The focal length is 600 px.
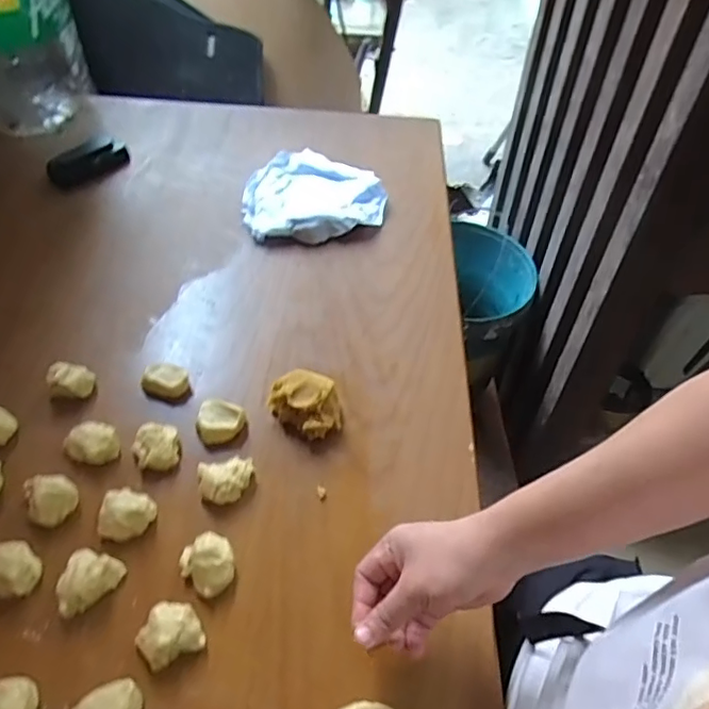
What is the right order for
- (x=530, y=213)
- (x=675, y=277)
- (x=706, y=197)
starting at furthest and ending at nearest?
(x=530, y=213)
(x=675, y=277)
(x=706, y=197)

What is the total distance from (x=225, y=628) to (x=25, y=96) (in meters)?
0.795

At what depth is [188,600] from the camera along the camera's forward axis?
0.507 meters

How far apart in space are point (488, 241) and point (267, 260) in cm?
68.8

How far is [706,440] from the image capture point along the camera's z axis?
366 mm

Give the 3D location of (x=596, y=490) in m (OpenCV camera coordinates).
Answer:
(0.158, 0.089, 0.393)

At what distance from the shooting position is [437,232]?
31.20 inches

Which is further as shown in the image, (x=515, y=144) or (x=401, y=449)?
(x=515, y=144)

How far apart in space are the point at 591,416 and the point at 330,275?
84.8 centimetres

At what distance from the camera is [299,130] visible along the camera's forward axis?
0.897 m

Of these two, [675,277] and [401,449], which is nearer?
[401,449]

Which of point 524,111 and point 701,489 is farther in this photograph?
point 524,111

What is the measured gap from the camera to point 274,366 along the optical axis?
657mm

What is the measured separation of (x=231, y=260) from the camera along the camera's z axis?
748mm

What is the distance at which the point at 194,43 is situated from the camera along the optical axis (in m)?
1.196

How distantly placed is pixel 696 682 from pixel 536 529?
14.2 centimetres

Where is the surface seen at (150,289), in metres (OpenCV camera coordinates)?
(-0.236, -0.076, 0.694)

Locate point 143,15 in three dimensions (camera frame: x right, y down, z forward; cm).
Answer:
(-41.6, -66.7, 118.0)

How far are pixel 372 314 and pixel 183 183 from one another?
33.6 centimetres

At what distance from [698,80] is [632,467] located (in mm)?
550

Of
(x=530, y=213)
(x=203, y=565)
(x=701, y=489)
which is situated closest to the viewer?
(x=701, y=489)

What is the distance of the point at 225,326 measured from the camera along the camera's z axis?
685 mm

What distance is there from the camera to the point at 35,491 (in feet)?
1.741
